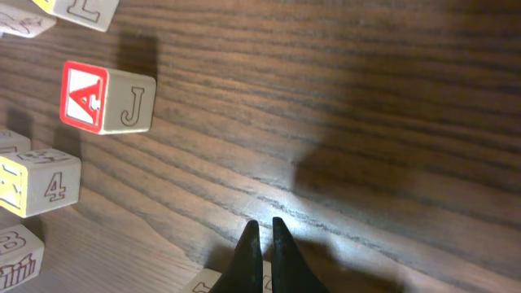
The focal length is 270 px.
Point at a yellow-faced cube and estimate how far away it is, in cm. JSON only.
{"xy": [41, 173], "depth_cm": 14.8}
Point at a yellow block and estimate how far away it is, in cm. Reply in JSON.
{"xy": [13, 171], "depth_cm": 14.6}
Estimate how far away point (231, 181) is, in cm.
13.0
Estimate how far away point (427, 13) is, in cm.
9.5
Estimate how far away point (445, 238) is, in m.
0.099
